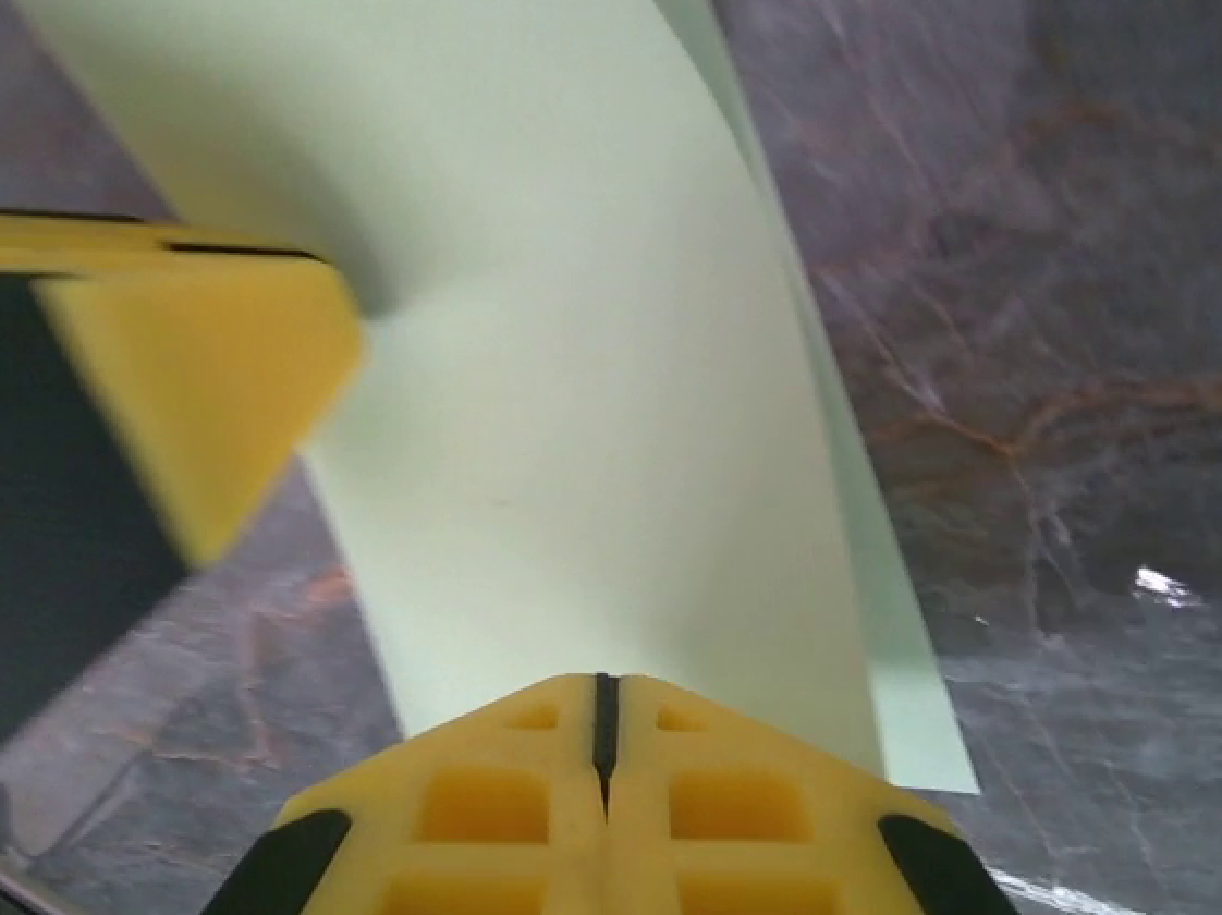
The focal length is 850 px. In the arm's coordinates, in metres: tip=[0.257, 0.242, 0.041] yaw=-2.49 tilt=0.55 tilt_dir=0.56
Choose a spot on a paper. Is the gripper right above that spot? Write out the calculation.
Paper: at (423, 81)
Going straight down, the gripper lands at: (720, 592)
Gap right in the image ≈ -0.045 m
Gap up in the image ≈ 0.063 m
Image right, in the arm's axes = (cos(yaw), sin(yaw)) = (cos(-2.49), sin(-2.49)) = (-0.795, -0.606)
Image up, in the arm's axes = (-sin(yaw), cos(yaw)) = (0.606, -0.795)
Move = gap right · image right + gap up · image up = -0.045 · (-0.795, -0.606) + 0.063 · (0.606, -0.795) = (0.074, -0.023) m
Goal = tip + move = (0.257, 0.242) + (0.074, -0.023) = (0.331, 0.219) m
Distance to move = √(0.074² + (-0.023)²) = 0.077 m
Lined up (within 0.02 m)? 0.077 ≥ 0.02, so no
